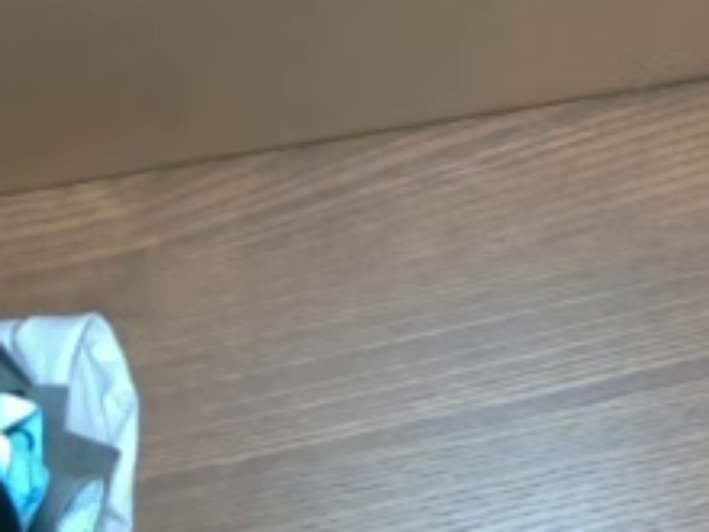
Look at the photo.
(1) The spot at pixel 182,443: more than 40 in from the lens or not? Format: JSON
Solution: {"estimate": false}
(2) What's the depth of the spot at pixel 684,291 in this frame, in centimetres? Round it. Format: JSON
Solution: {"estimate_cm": 54}
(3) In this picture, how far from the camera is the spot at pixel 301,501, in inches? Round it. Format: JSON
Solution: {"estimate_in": 19}
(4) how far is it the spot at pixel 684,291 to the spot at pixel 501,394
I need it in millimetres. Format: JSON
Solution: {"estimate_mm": 116}
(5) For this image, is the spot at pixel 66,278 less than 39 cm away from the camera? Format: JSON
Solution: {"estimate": false}
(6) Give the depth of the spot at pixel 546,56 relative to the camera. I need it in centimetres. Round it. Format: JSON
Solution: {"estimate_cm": 55}
